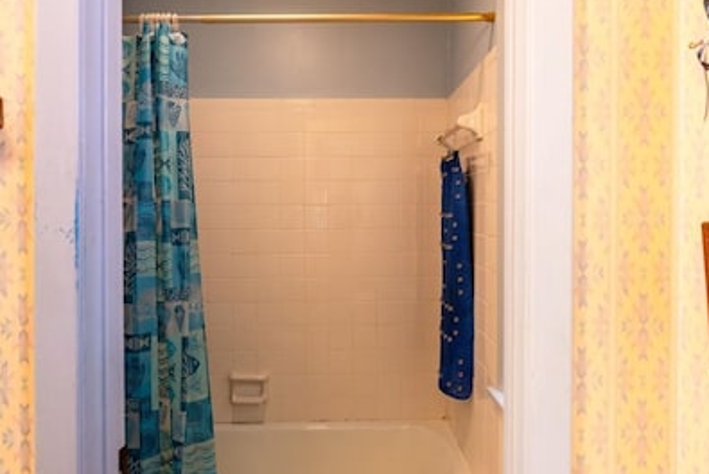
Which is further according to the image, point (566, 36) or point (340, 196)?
point (340, 196)

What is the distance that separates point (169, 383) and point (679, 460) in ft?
5.02

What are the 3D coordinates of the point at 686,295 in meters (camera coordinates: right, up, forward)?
(0.45, -0.08, 0.82)

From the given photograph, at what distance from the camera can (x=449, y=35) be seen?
2693mm

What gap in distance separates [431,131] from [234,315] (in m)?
1.23

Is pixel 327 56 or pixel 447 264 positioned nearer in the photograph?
pixel 447 264

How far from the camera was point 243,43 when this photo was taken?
2.74 m

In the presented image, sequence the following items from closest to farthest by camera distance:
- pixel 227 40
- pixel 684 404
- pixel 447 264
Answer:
pixel 684 404 → pixel 447 264 → pixel 227 40

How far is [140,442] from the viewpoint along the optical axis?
6.07ft

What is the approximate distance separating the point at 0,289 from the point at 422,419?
223cm

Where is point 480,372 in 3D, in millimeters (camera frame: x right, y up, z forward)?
(444, -476, 2174)

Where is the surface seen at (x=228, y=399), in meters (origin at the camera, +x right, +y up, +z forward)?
(-0.57, -0.73, 2.80)

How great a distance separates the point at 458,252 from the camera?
225 centimetres

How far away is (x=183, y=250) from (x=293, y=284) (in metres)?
0.88

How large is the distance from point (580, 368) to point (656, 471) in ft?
0.61

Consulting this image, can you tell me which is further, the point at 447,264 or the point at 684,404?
the point at 447,264

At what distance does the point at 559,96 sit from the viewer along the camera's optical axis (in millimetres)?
896

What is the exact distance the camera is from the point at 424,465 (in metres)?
2.68

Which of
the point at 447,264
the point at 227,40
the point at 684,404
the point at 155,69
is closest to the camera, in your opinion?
the point at 684,404

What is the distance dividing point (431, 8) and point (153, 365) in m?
1.92

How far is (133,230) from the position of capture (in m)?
1.81

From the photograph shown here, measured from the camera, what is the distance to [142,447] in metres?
1.87

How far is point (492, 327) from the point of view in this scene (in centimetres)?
198
